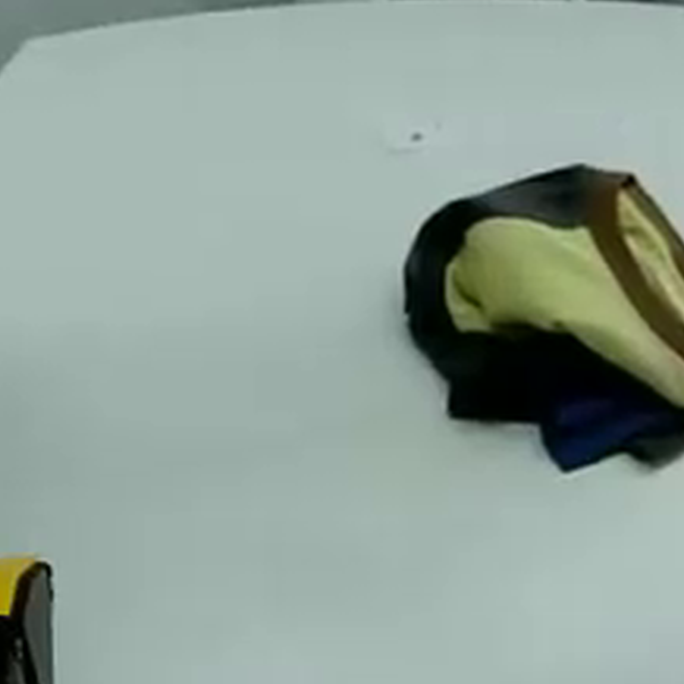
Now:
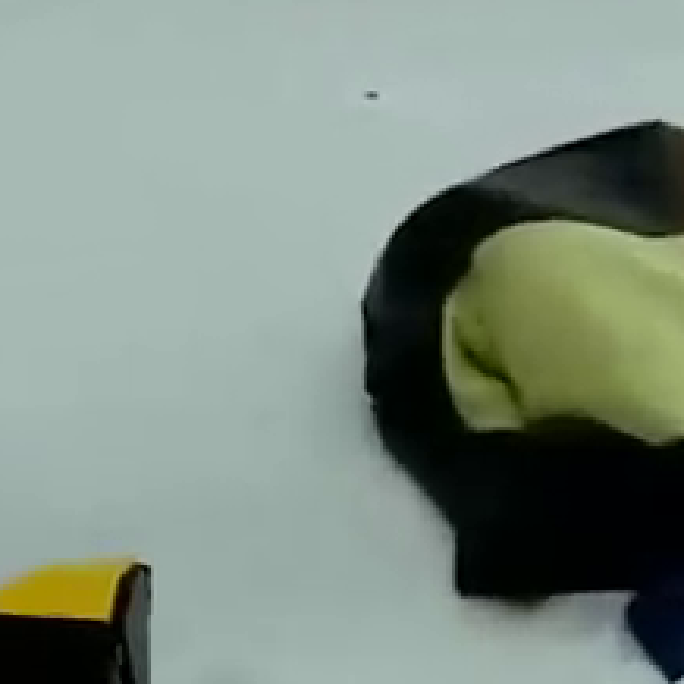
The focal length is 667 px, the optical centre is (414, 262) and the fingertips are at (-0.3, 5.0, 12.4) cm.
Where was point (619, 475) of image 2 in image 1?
[542, 357]
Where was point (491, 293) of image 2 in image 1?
[473, 257]
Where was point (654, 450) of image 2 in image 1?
[556, 339]
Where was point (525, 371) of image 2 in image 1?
[489, 300]
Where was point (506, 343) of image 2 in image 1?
[479, 285]
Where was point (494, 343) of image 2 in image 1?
[473, 285]
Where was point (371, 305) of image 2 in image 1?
[410, 264]
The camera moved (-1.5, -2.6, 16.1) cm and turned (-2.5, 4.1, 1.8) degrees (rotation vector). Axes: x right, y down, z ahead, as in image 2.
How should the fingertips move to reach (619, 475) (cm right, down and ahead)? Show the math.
In image 1: (542, 357)
Lens distortion: too large to triangulate
Estimated depth ≈ 16.1 cm
Right of the camera ≈ 5.3 cm
Down from the camera ≈ 5.5 cm
From the fingertips = (right, down, depth) - fingertips = (5.3, 5.5, 16.1) - (-0.3, 5.0, 12.4) = (5.6, 0.5, 3.7) cm
Between the fingers? no
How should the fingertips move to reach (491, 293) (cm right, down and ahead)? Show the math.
In image 1: (473, 257)
Lens distortion: small
With the camera's turn undone = (473, 257) rotated by (2.5, -4.1, -1.8) degrees = (425, 227)
Shift in x = 425 - 491 = -66 px
Pixels from centre = 425 - 414 = 11 px
Depth = (focal length · move right - pixels from centre · move ahead) / shift = (667 · (-1.5) - 11 · 16.1) / (-66) = (-1000.5 - 177.1) / (-66) = -1177.6 / (-66) = 17.8 cm
Right of the camera = (x - centre x) · depth / focal length = (491 - 414) · 17.8 / 667 = 2.1 cm
Down from the camera = (y - centre y) · depth / focal length = (293 - 262) · 17.8 / 667 = 0.8 cm
From the fingertips = (right, down, depth) - fingertips = (2.1, 0.8, 17.8) - (-0.3, 5.0, 12.4) = (2.4, -4.2, 5.4) cm
Between the fingers? no
